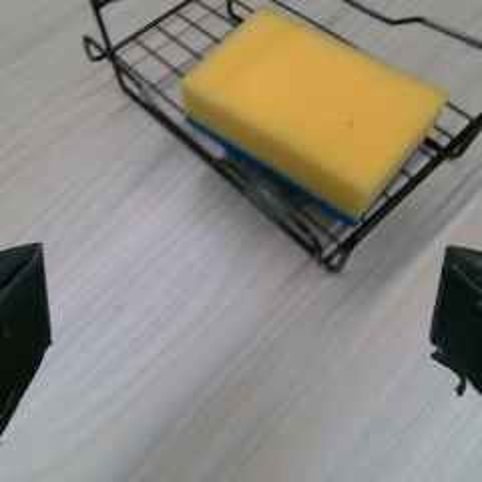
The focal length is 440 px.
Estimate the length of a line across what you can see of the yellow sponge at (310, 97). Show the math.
Real size: about 7.6 cm
Edge pixels: (269, 167), (342, 45)
Size in pixels = sqrt((342 - 269)^2 + (167 - 45)^2) = 142 px
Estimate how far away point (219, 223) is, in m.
0.256
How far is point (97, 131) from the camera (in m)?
0.295
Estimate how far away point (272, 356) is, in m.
0.221
